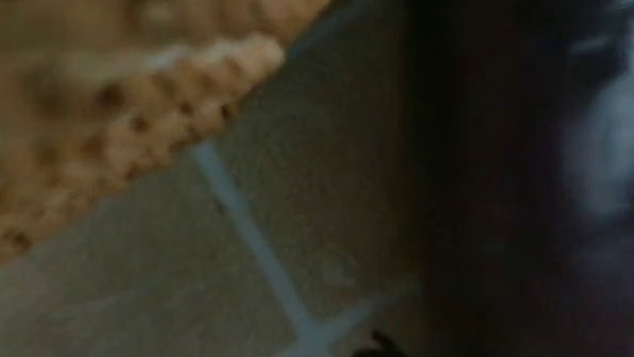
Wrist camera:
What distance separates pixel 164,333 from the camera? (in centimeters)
14.7
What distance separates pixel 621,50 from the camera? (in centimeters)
11.1
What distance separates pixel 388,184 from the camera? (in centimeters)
15.3
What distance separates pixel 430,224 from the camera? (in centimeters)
12.9
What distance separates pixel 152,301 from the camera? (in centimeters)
14.7
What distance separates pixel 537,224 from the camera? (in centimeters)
11.3
